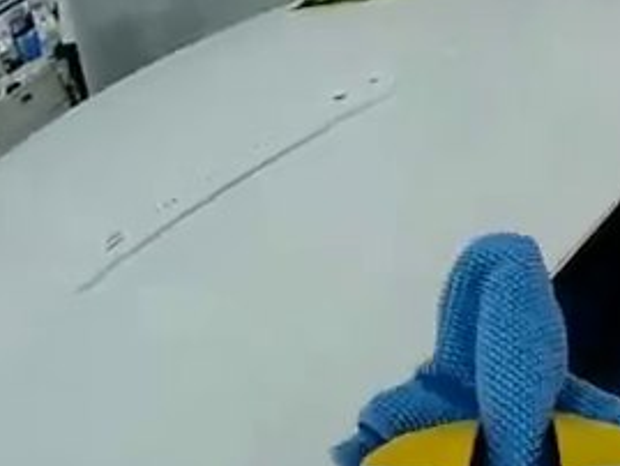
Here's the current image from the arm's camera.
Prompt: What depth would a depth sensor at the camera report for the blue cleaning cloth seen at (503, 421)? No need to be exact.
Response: Approx. 4in.

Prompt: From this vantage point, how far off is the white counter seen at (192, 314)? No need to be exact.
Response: Approx. 9in.

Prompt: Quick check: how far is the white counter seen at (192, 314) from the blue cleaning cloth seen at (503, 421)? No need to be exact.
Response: Approx. 6in.

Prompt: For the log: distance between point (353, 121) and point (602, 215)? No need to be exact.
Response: Approx. 8in.

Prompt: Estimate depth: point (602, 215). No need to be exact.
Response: Approx. 7in.

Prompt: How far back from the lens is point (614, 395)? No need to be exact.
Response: Approx. 4in.

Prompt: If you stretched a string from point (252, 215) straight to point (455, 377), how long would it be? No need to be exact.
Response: Approx. 7in.

